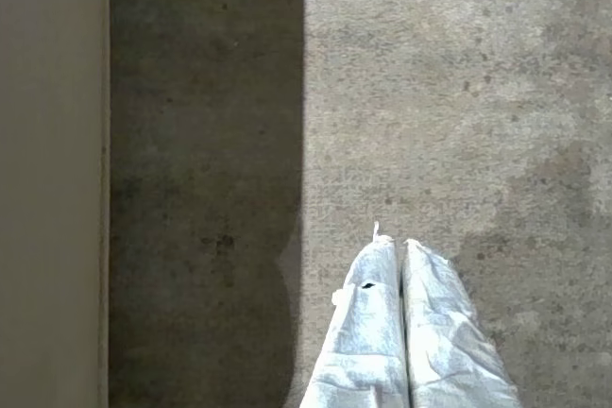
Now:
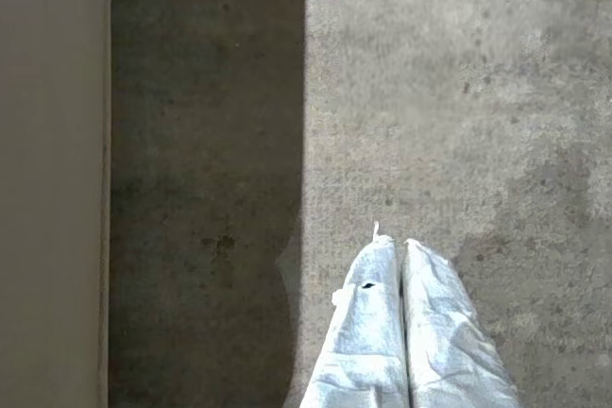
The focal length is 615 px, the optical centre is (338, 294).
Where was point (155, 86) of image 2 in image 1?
[154, 85]
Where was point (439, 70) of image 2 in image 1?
[439, 68]
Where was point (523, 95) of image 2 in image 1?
[523, 94]
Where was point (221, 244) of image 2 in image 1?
[221, 243]
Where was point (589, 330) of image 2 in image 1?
[590, 328]
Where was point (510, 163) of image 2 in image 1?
[510, 162]
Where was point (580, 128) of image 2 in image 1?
[580, 126]
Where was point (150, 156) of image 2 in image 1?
[150, 155]
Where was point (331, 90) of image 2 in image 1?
[330, 88]
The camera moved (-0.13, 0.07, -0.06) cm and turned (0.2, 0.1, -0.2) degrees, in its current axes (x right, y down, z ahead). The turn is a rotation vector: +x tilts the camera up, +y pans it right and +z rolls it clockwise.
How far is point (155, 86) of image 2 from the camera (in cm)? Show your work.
Match in image 1: (154, 85)
Lens distortion: small
Corrected for the turn = (154, 85) rotated by (-0.2, -0.1, 0.2) degrees = (154, 87)
Shift in x = 154 − 155 = -1 px, too small to triangulate
Depth ≈ 57.5 cm
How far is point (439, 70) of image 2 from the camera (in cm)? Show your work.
Match in image 1: (439, 68)
Lens distortion: small
Corrected for the turn = (439, 68) rotated by (-0.2, -0.1, 0.2) degrees = (439, 71)
Shift in y = 71 − 70 = 1 px, too small to triangulate
Depth ≈ 58.0 cm
